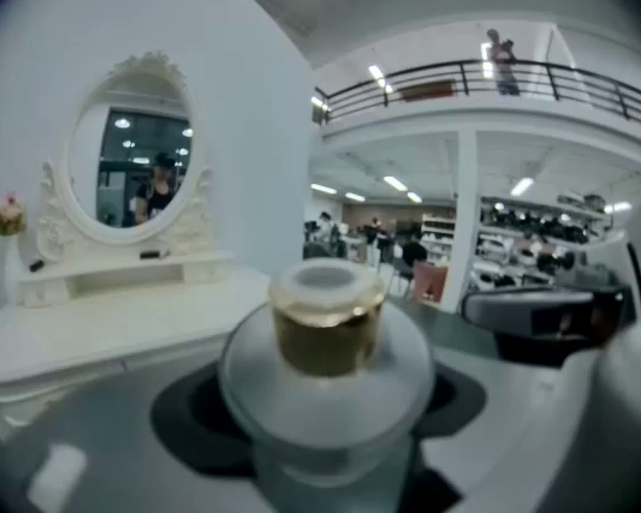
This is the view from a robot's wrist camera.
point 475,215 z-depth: 170.2cm.
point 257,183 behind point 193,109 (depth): 34.8cm.
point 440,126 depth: 177.3cm.
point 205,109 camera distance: 55.0cm.
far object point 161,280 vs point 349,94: Point 349,94.
